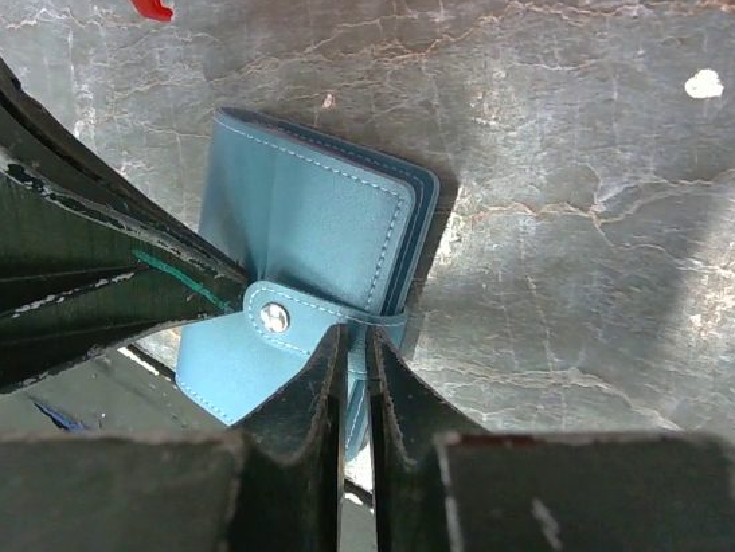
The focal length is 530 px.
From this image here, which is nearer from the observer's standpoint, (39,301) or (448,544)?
(448,544)

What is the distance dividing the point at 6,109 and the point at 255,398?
0.108 metres

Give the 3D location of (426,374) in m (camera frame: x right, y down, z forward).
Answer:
(0.018, 0.031, 0.165)

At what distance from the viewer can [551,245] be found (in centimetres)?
13.9

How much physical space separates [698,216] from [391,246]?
0.073 metres

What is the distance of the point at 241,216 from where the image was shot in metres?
0.165

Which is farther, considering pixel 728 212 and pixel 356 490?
pixel 356 490

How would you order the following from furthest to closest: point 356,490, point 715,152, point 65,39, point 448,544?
point 65,39 > point 356,490 > point 715,152 > point 448,544

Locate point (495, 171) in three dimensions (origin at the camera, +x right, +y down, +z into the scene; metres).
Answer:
(0.034, -0.028, 0.143)

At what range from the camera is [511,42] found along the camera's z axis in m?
0.134

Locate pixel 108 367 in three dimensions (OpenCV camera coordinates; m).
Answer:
(-0.122, 0.043, 0.245)

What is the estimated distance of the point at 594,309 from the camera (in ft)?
0.451

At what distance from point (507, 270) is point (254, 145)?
0.081 meters

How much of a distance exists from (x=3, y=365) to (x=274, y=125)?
0.103 meters

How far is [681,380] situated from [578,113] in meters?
0.071

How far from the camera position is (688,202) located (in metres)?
0.123

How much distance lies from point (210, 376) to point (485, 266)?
104mm

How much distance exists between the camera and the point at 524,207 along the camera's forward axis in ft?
0.462

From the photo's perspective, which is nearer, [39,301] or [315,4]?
[39,301]

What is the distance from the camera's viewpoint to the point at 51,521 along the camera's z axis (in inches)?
1.20

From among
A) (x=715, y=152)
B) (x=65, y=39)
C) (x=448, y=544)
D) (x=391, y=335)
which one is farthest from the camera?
(x=65, y=39)

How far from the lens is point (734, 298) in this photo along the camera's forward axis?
122mm

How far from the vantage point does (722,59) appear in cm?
11.4
